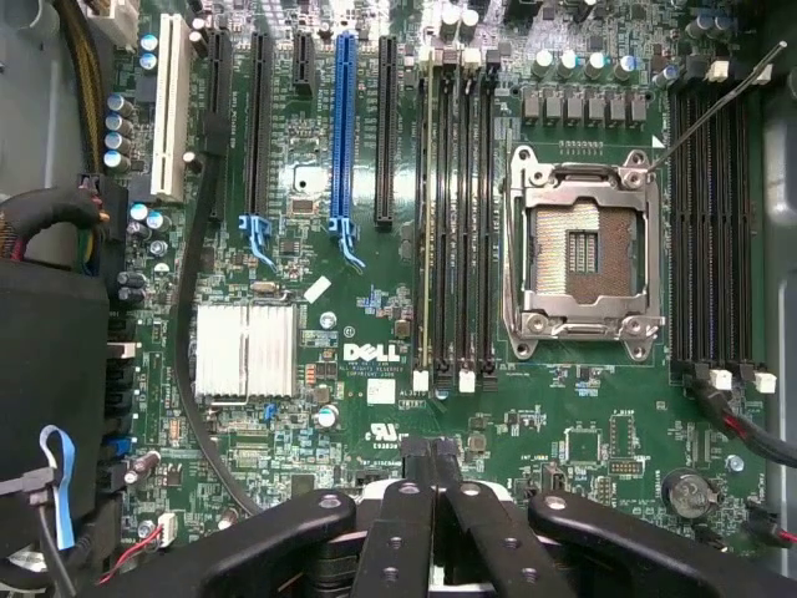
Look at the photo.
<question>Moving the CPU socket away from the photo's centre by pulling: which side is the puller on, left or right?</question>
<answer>Right.</answer>
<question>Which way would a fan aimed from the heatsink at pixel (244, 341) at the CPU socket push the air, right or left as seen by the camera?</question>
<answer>Right.</answer>
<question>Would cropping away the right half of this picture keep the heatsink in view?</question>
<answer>Yes.</answer>
